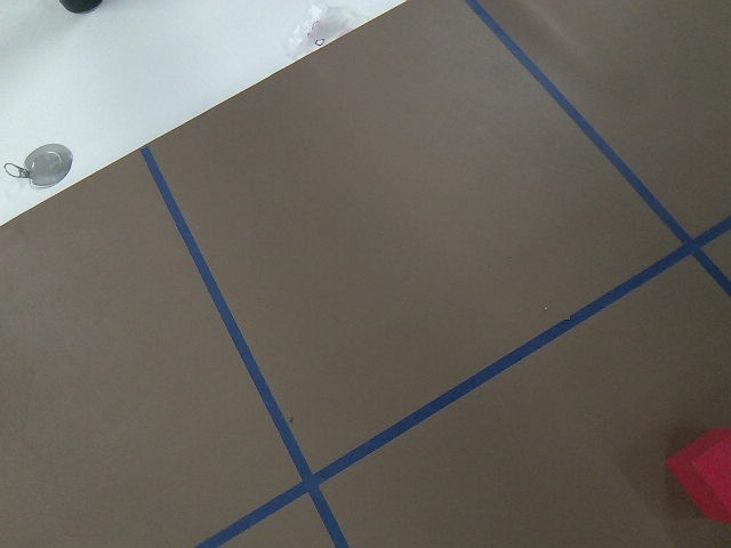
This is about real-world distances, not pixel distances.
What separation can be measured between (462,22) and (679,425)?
46.5 centimetres

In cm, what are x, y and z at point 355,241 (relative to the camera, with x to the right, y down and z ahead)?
(-1.0, -3.5, 52.6)

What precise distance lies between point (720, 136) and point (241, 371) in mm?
516

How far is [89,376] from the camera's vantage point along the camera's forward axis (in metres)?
0.514

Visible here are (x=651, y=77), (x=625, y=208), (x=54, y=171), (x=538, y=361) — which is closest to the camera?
(x=538, y=361)

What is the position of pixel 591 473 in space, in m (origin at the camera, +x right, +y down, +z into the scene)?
(0.186, 0.162, 0.436)

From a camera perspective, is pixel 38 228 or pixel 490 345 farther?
pixel 38 228

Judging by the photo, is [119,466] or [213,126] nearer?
[119,466]

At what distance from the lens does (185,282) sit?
1.750 ft

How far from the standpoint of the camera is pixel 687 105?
0.531 metres

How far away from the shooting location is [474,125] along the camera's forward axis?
1.812 ft

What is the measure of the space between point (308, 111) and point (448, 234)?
0.211m

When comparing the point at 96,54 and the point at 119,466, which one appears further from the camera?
the point at 96,54

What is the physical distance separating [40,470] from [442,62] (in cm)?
57.5

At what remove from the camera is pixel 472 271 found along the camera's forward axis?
1.649 ft

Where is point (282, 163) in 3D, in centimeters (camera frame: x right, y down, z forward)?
(-8.8, -12.0, 56.5)

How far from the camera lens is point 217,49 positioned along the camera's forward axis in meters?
0.683

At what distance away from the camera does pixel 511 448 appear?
17.70 inches

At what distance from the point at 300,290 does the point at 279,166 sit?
142mm

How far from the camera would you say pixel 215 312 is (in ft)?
1.705

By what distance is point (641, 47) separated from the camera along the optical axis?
1.832 ft

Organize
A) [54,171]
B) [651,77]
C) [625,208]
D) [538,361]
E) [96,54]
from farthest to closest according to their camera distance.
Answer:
[96,54] → [54,171] → [651,77] → [625,208] → [538,361]

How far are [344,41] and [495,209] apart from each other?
26.9 cm
